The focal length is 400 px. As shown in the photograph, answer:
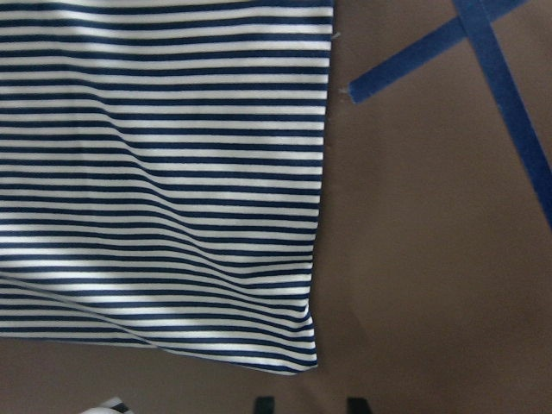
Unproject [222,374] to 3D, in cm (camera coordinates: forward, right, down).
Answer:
(22.8, -3.1, 9.7)

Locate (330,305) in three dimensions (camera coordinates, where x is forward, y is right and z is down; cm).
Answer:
(21.2, 2.9, 5.3)

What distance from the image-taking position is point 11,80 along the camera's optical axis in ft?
0.616

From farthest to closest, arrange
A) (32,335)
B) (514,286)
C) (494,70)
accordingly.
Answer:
(32,335) → (514,286) → (494,70)

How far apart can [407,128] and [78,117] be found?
157 millimetres

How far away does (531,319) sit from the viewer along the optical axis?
0.680 ft

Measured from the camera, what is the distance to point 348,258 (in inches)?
8.05

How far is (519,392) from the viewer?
21.7 cm

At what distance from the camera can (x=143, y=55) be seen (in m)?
0.181

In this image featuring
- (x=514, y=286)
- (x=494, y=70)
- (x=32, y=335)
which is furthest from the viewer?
(x=32, y=335)

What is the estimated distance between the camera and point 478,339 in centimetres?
21.2

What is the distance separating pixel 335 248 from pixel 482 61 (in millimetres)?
108

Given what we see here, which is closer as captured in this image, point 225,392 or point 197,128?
point 197,128

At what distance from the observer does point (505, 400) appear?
22.0 cm

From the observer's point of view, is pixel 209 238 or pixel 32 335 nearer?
pixel 209 238

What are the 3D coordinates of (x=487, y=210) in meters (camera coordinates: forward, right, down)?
(0.193, 0.102, 0.002)

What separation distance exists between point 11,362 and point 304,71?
23.7 centimetres

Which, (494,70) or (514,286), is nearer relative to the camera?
(494,70)

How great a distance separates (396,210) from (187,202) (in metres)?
0.104

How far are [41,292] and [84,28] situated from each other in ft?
0.463

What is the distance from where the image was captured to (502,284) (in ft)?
0.667

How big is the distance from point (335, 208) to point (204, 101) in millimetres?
81

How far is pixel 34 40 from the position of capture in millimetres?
181
